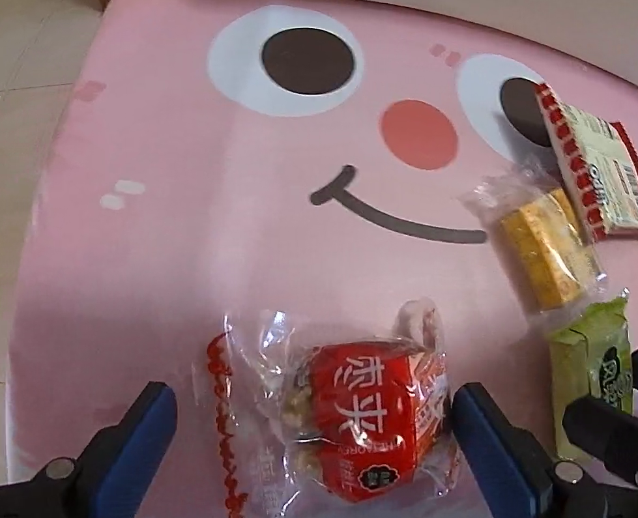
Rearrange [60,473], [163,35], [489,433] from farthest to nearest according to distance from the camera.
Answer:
[163,35]
[489,433]
[60,473]

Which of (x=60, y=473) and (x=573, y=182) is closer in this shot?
(x=60, y=473)

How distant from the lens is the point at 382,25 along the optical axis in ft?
0.544

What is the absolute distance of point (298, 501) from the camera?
0.115m

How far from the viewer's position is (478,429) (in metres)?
0.090

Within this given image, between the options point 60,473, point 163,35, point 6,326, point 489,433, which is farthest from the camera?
point 6,326

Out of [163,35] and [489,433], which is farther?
[163,35]

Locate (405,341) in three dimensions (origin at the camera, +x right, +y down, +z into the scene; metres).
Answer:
(0.027, 0.025, 0.121)

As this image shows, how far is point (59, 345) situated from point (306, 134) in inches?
4.68

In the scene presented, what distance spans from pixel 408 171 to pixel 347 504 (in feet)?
0.401

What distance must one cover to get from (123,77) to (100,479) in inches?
6.01

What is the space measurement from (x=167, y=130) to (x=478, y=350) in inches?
5.58

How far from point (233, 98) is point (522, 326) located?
5.60 inches

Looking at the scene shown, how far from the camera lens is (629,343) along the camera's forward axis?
0.113m

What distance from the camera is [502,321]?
137 mm

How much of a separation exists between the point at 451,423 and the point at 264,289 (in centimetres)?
7.3

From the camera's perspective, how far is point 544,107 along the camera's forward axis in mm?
138

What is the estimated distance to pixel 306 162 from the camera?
0.144 m

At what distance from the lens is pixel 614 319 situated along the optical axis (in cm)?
11.3

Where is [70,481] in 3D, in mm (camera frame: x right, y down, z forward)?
(-52, 45, 62)

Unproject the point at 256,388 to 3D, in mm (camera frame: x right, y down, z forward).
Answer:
(-19, 39, 116)

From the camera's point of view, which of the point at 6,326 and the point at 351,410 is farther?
the point at 6,326

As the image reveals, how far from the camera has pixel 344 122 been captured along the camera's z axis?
15.0 centimetres
